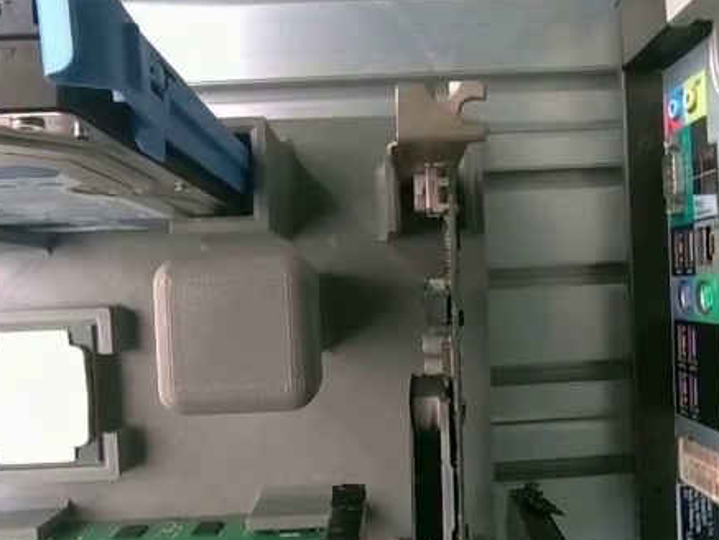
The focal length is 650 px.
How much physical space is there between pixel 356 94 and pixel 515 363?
0.415 ft

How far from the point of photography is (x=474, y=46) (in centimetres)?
26.3

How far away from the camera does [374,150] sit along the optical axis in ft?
0.851

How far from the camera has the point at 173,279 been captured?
4.77 inches

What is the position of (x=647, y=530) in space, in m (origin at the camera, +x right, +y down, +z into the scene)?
(0.113, 0.103, 0.241)

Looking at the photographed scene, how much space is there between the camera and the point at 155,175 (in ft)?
0.518

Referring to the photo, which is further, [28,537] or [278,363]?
[28,537]

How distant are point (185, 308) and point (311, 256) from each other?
0.459ft

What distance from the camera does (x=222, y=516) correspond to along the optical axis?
0.258m

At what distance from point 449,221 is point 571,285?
0.335ft

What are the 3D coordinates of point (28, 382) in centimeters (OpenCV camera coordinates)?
(-12.2, 4.2, 24.6)

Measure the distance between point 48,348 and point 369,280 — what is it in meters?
0.122

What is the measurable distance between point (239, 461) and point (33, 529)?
7.5cm

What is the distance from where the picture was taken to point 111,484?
10.20 inches

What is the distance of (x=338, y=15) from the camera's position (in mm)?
266

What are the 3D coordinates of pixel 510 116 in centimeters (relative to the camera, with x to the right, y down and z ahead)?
(6.2, -6.2, 26.2)

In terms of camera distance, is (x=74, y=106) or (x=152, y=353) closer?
(x=74, y=106)

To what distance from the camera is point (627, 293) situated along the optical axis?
0.845 ft

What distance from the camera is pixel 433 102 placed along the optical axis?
0.139 metres

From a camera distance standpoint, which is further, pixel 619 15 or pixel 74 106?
pixel 619 15

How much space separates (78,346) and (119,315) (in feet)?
0.064
